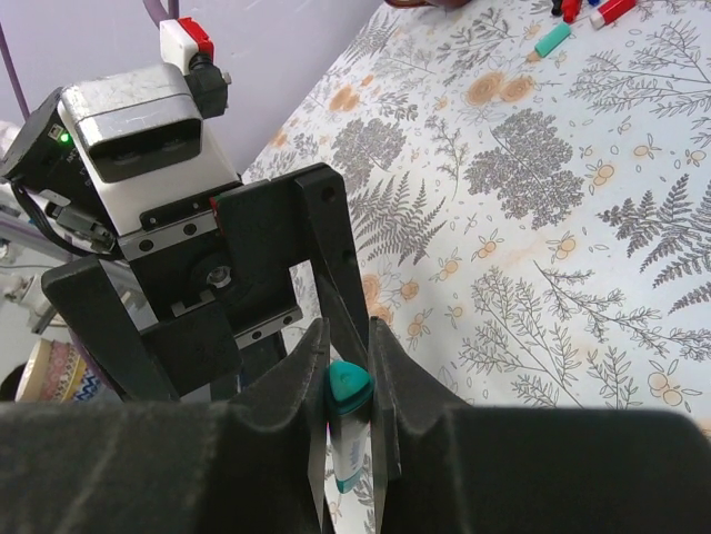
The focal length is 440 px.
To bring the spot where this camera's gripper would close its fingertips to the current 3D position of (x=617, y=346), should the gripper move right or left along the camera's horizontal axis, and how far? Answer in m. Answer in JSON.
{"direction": "right", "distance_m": 0.154}

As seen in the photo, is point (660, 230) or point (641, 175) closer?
point (660, 230)

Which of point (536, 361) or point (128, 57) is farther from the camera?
point (128, 57)

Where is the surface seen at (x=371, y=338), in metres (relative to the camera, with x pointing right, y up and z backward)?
(0.004, -0.019, -0.122)

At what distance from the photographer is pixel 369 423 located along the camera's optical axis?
0.396 feet

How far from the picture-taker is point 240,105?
0.763 meters

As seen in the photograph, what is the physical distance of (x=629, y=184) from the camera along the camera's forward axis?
0.290 m

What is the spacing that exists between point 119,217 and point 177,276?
0.038m

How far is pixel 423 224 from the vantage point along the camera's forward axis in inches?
16.22

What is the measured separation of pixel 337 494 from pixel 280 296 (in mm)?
189

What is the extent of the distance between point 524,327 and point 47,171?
0.293m

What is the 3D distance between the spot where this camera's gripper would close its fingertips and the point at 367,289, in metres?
0.279

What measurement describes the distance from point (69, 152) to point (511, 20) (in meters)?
0.438

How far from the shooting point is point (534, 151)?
0.356 meters

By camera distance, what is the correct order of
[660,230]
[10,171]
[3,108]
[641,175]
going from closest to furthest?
[10,171], [660,230], [641,175], [3,108]

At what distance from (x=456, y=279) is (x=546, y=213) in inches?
3.34

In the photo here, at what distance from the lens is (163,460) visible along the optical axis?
0.032 metres

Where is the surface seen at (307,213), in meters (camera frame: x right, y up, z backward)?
(-0.023, 0.027, -0.204)

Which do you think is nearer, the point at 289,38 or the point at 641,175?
the point at 641,175

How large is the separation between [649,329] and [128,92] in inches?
11.06

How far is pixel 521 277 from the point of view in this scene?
0.316m

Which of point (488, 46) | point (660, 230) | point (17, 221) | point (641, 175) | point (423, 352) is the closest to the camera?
point (660, 230)

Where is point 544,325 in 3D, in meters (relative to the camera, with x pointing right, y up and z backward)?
(0.126, -0.036, -0.289)

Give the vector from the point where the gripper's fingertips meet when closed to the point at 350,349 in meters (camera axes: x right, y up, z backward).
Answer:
(-0.001, -0.020, -0.072)

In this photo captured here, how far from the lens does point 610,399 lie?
0.244 meters

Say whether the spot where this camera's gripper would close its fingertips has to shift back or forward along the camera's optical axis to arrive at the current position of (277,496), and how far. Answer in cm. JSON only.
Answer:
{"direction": "back", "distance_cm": 9.2}

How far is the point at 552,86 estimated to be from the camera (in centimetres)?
37.4
